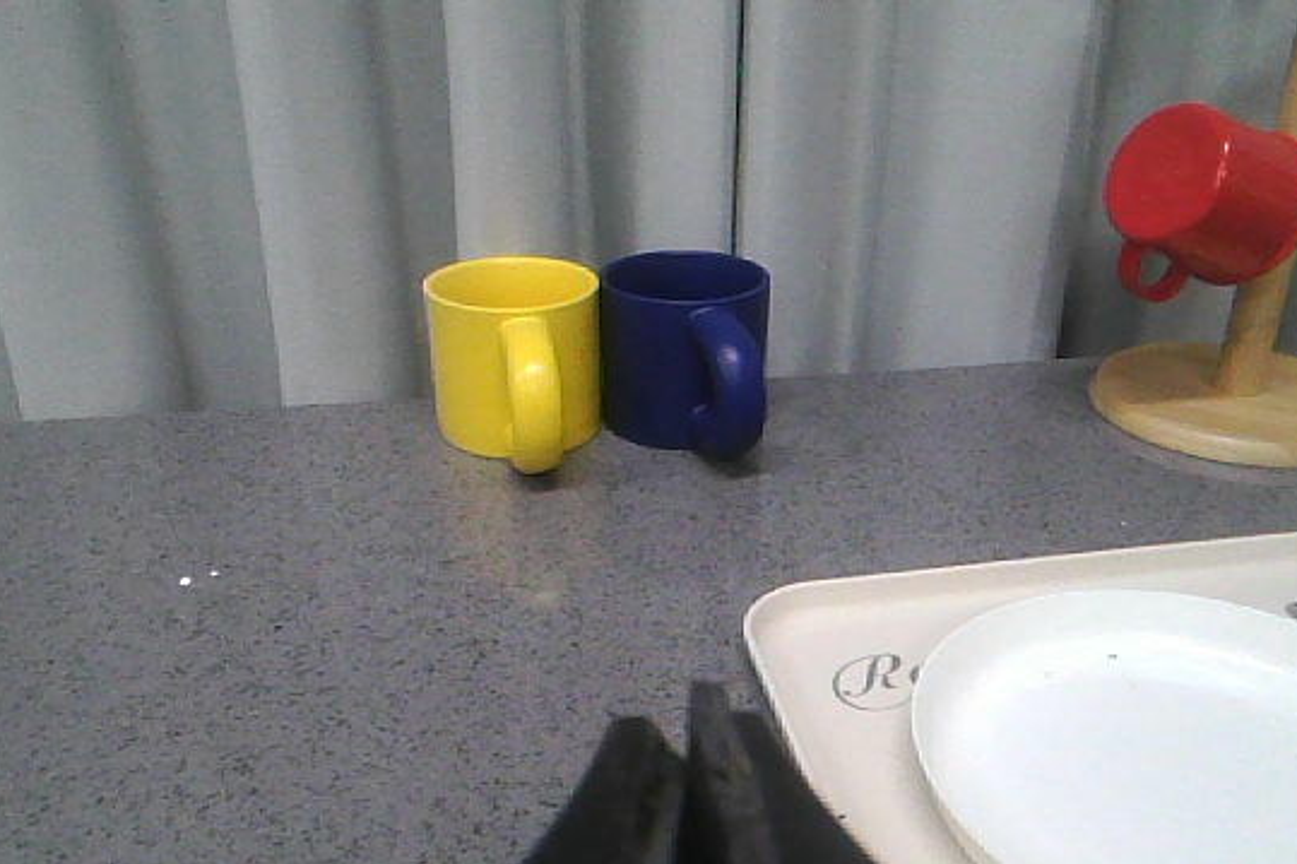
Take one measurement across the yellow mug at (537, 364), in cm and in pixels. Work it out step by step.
Real size ≈ 8.2 cm
Edge pixels: (434, 364), (597, 364)
Size in the image = 597 - 434 = 163 px
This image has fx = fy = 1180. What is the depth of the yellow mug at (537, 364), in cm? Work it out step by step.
Depth = focal length * real size / size in the image = 1180 * 8.2 / 163 = 59.4 cm
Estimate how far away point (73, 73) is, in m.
0.571
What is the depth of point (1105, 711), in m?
0.418
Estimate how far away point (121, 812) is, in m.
0.378
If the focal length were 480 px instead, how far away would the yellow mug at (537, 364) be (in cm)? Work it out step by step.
Depth = focal length * real size / size in the image = 480 * 8.2 / 163 = 24.1 cm
